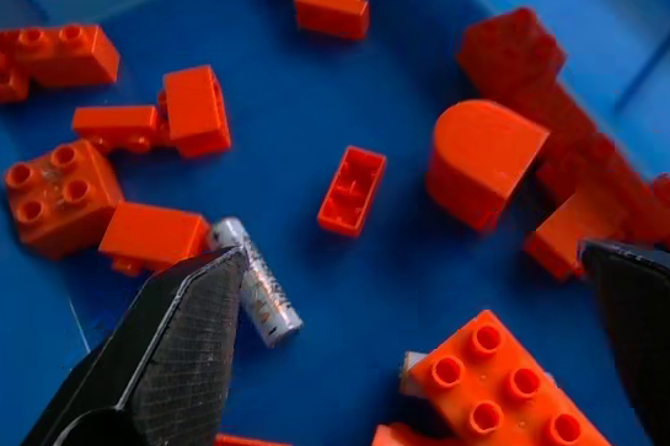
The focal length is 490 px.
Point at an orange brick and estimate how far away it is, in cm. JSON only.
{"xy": [63, 193], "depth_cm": 16.0}
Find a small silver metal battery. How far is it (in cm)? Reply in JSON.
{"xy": [268, 307], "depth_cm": 15.3}
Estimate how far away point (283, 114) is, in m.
0.195
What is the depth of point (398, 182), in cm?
18.2
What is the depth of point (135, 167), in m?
0.187
